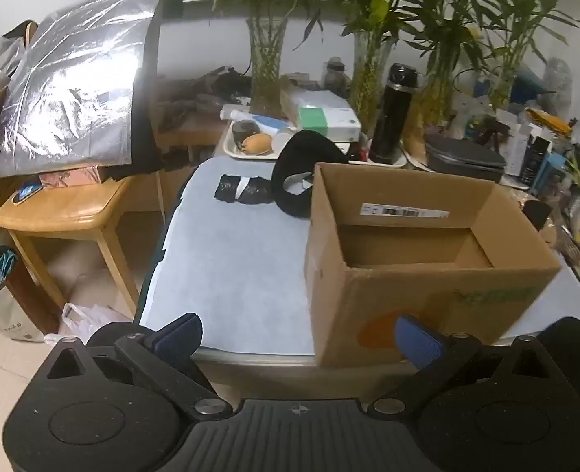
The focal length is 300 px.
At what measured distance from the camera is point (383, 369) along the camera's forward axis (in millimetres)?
326

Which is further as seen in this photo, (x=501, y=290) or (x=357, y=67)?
(x=357, y=67)

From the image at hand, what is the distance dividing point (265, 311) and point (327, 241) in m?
0.162

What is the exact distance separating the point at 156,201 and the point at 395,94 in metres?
0.966

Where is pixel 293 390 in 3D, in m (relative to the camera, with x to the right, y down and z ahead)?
(0.004, 0.200, 0.357)

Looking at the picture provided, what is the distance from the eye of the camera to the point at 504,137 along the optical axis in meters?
0.675

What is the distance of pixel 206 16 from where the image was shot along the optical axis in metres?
0.974

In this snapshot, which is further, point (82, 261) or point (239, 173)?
point (82, 261)

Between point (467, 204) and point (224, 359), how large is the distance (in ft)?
1.232

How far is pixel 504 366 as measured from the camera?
65mm

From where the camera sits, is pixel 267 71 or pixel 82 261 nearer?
pixel 267 71

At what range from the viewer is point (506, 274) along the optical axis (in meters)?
0.223

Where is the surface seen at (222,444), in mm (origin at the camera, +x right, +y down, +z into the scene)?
(-13, 39, 47)

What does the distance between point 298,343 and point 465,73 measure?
1352mm

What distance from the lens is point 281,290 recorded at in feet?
1.331

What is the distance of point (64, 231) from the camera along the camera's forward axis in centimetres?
51.5

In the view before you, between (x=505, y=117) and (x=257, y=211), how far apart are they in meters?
0.759

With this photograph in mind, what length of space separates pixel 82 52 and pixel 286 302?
2.479ft

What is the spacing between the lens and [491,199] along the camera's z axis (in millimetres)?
352

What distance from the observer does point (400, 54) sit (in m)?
1.052

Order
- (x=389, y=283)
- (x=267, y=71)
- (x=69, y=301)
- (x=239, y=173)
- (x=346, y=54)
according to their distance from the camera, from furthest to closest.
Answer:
(x=346, y=54), (x=69, y=301), (x=267, y=71), (x=239, y=173), (x=389, y=283)

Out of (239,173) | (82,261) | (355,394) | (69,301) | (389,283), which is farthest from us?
(82,261)

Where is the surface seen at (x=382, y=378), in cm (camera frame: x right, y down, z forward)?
(11.6, 17.9, 33.6)
